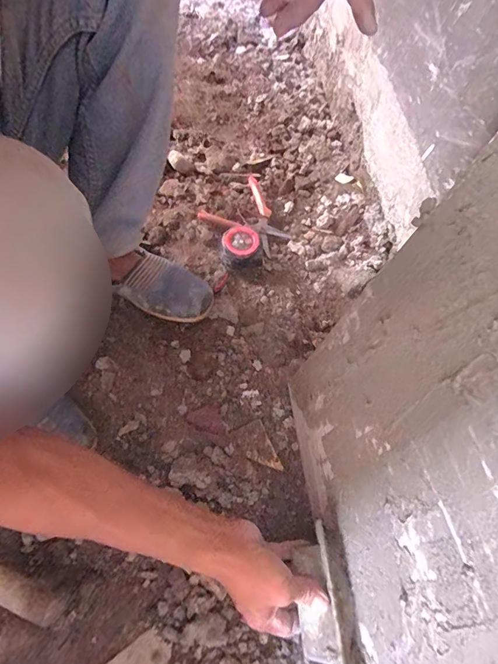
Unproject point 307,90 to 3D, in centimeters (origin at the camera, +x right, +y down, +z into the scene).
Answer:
(14.1, -58.9, 92.5)

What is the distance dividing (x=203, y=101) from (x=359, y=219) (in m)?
0.51

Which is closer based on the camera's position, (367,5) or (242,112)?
(367,5)

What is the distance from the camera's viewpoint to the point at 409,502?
0.31 meters

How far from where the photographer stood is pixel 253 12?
3.715 feet

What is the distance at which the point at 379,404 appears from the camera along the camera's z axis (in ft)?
1.16

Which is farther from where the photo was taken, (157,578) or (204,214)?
(204,214)

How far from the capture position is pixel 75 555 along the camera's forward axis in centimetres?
43.3

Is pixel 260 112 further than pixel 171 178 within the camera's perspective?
Yes

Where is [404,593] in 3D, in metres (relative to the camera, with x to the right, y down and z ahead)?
(0.125, 0.209, 0.304)

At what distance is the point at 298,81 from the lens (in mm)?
958

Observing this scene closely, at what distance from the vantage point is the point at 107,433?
510mm

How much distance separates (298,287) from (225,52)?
2.522 ft

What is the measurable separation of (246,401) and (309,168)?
1.721 ft

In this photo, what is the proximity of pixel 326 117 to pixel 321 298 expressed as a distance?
50.1 cm

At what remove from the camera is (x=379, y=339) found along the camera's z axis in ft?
1.18

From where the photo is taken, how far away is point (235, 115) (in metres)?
0.88

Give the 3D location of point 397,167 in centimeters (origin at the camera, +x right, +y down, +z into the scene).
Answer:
(21.5, -23.8, 54.9)

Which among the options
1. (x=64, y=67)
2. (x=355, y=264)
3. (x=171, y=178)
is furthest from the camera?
(x=171, y=178)

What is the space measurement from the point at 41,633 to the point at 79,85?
544mm

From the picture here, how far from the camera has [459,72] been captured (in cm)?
40.9

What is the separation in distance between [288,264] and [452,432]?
45.6 centimetres

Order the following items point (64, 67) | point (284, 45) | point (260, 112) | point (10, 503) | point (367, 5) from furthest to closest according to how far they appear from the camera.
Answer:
point (284, 45)
point (260, 112)
point (64, 67)
point (10, 503)
point (367, 5)
